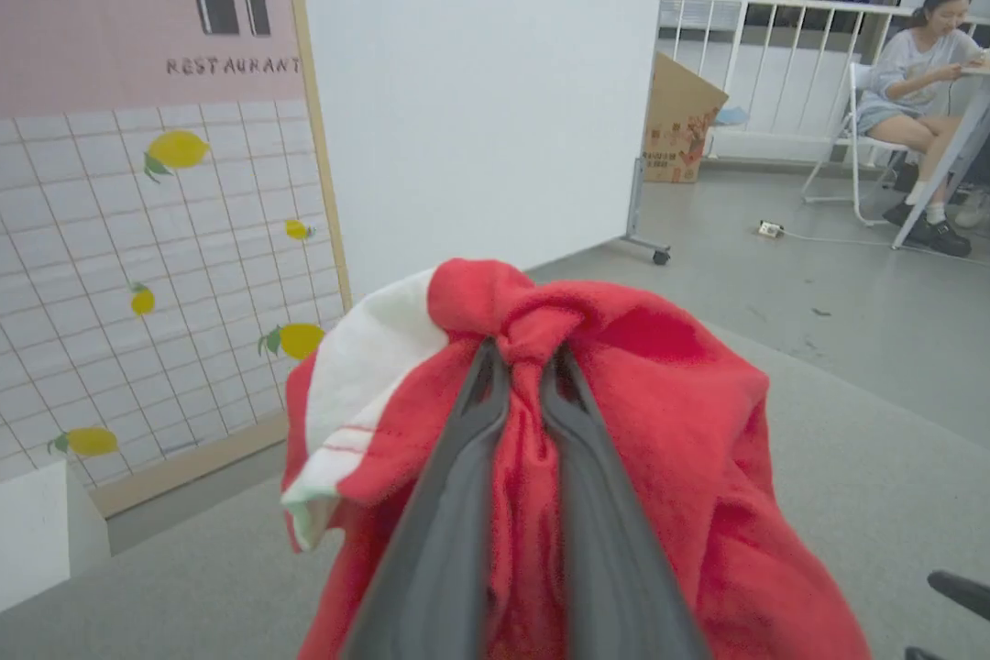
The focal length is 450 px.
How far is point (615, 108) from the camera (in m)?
1.374
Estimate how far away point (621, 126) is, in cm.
142.6
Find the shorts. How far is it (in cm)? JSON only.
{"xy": [875, 113], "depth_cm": 188.5}
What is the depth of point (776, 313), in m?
1.396
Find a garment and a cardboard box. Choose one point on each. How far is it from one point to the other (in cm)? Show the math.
Garment: at (904, 62), depth ≈ 187.3 cm
Cardboard box: at (687, 99), depth ≈ 238.8 cm
Offset across the image ≈ 76.9 cm
Depth offset = 238.8 - 187.3 = 51.5 cm
Straight-line distance = sqrt(offset across the image^2 + depth offset^2) = sqrt(76.9^2 + 51.5^2) = 92.6 cm
